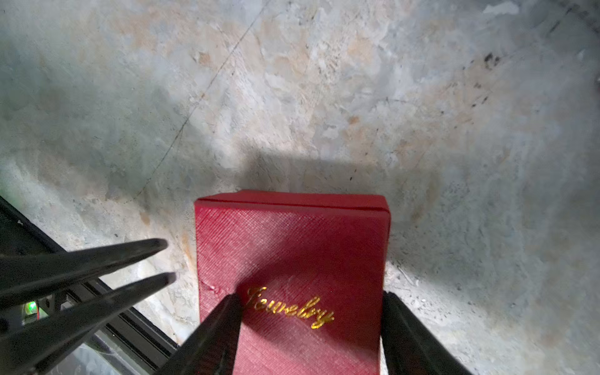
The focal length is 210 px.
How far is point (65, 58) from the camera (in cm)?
15.3
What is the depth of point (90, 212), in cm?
18.3
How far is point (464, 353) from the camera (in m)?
0.112
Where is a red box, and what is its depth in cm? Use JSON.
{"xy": [294, 250], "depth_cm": 8.6}
